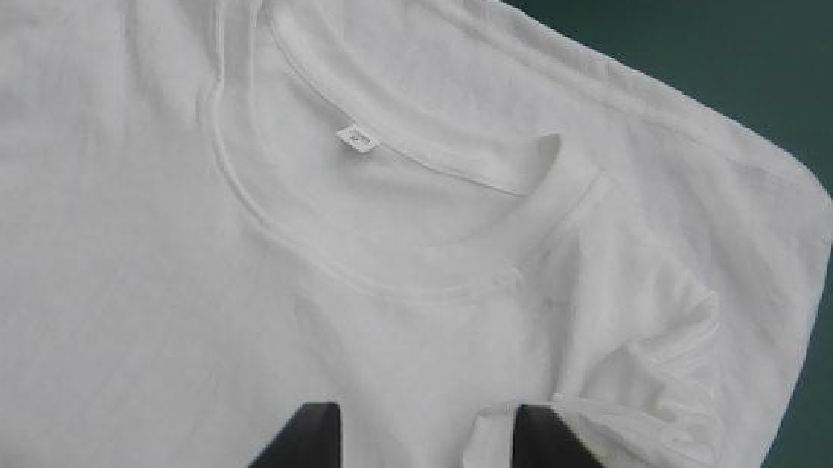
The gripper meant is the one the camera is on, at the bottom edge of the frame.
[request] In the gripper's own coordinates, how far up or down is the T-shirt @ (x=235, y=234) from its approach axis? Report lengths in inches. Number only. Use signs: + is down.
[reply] 1.2
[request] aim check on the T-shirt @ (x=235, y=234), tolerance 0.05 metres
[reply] No
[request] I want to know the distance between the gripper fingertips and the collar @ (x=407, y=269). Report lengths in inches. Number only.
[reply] 7.7
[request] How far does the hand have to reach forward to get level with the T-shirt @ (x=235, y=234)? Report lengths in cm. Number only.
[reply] 20.4
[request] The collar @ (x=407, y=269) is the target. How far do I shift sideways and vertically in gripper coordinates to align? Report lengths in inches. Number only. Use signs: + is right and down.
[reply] -0.2, 1.7
